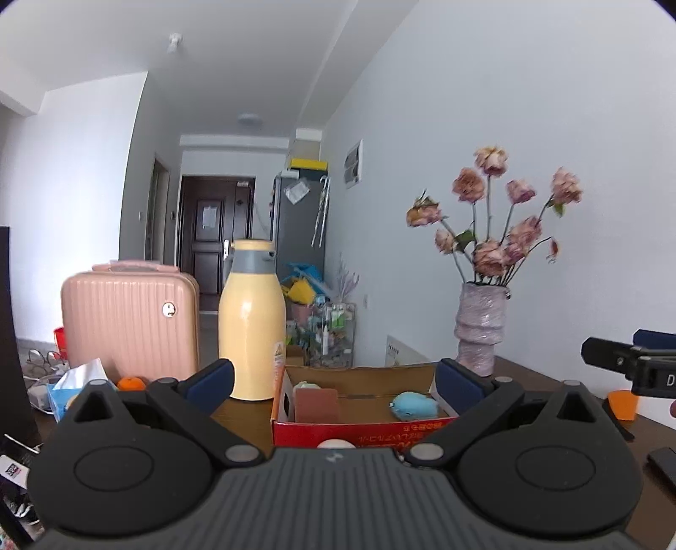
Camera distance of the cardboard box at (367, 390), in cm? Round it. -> Roughly 63cm from the viewpoint.
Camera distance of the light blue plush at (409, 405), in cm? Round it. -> Roughly 53cm from the viewpoint.
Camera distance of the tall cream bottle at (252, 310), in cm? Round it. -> Roughly 57cm from the viewpoint.
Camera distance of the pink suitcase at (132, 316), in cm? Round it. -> Roughly 51cm from the viewpoint.
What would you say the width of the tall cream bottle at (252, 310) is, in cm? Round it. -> I'd put it at 13cm.
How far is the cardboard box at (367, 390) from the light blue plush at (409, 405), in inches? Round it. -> Around 5in.
